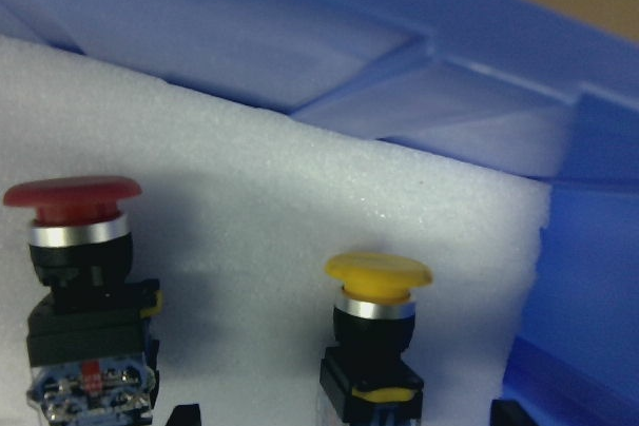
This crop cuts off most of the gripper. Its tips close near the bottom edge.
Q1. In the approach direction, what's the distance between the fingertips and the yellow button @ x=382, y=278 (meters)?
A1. 0.011

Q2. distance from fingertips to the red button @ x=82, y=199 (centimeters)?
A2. 10.5

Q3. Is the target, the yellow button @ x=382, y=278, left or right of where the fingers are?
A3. right

